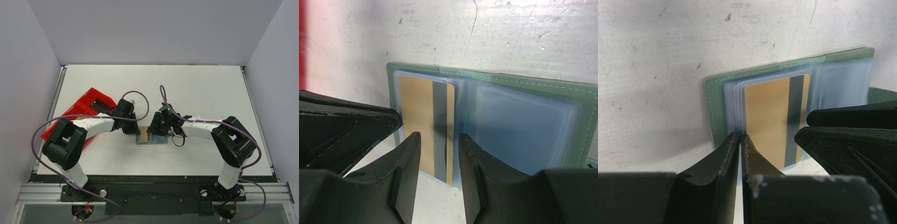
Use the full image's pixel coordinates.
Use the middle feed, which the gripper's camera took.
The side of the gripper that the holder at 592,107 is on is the right.
